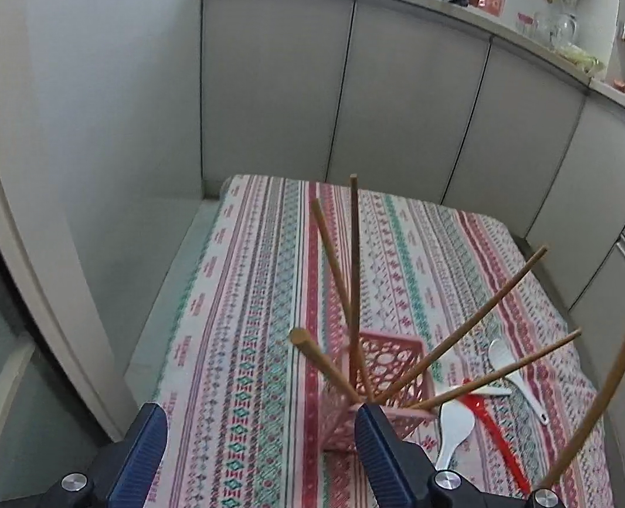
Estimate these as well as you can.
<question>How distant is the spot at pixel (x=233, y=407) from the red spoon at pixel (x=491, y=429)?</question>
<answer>29.6 cm</answer>
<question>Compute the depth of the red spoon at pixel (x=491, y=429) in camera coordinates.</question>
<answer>34.6 cm</answer>
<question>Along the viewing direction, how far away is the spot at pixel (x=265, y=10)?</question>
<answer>82.4 cm</answer>
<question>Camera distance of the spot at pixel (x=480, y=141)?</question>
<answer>104.5 cm</answer>
